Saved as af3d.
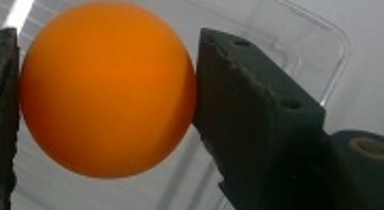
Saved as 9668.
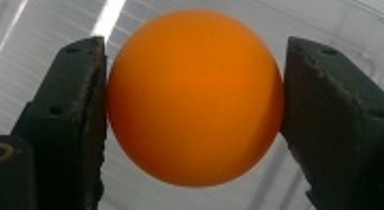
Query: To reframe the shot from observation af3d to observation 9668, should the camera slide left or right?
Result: Left.
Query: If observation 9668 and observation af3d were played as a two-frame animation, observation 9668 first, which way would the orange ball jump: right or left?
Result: Left.
